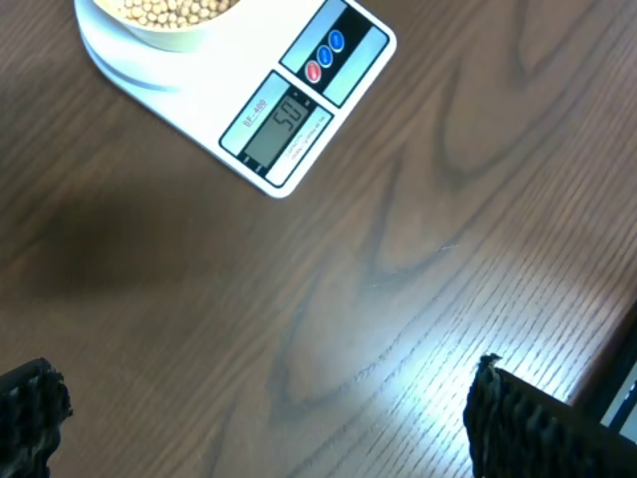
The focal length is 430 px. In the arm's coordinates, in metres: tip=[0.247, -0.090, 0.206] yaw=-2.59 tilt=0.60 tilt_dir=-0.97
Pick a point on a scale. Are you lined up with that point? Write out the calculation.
Scale: at (258, 94)
Spot straight below the gripper: (276, 328)
Error right in the picture ~ -0.014 m
Error up in the picture ~ 0.164 m
Picture right, in the arm's axes = (cos(yaw), sin(yaw)) = (cos(-2.59), sin(-2.59)) = (-0.852, -0.524)
Picture up, in the arm's axes = (-sin(yaw), cos(yaw)) = (0.524, -0.852)
Move = error right * picture right + error up * picture up = -0.014 * (-0.852, -0.524) + 0.164 * (0.524, -0.852) = (0.098, -0.132) m
New position = tip + move = (0.247, -0.090) + (0.098, -0.132) = (0.345, -0.222) m
Length of the move = sqrt(0.098**2 + (-0.132)**2) = 0.164 m
Lined up (within 0.02 m)? 0.164 >= 0.02, so no
